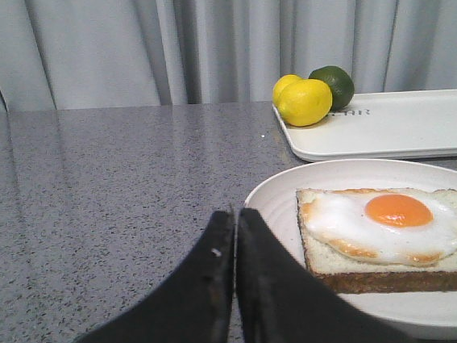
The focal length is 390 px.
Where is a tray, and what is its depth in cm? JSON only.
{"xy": [424, 123], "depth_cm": 52.9}
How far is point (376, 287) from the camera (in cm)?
22.7
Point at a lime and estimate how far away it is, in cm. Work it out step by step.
Location: (340, 82)
Edges: (322, 67), (347, 102)
Size in pixels = √((347 − 322)² + (102 − 67)²) = 43 px
True size ≈ 6.7 cm
Distance = focal length × true size / size in pixels = 390 × 6.7 / 43 = 60.8 cm
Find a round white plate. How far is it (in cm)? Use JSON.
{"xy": [428, 315], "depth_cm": 21.3}
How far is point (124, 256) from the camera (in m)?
0.28
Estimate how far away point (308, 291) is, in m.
0.07
